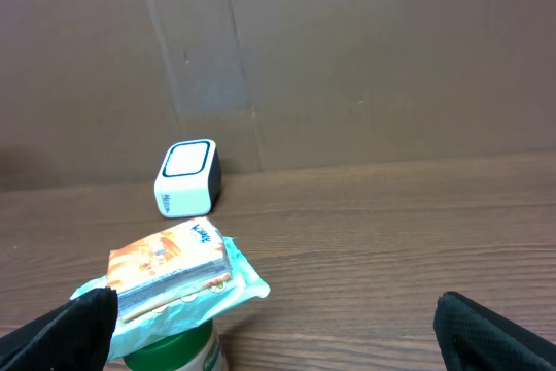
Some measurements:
**Suppose the white barcode scanner located at (187,184) and the green-lidded jar located at (187,351) were shifted, keeping their distances from the camera, so it looked straight through both. Which would be at the back, the green-lidded jar located at (187,351) or the white barcode scanner located at (187,184)?**
the white barcode scanner

**Dragging both straight at the camera, does the packet located at (187,312) reach it before the white barcode scanner located at (187,184)?**
yes

**Measured horizontally, which side edge of the photo is a longer distance from the packet located at (187,312): right or left?**
right

**Pushing a blind up over this picture from the bottom, which disappears first: the green-lidded jar located at (187,351) or the white barcode scanner located at (187,184)?**
the green-lidded jar

**Say the green-lidded jar located at (187,351) is blown leftward. Does it drift toward the edge or the middle of the image?**
the edge

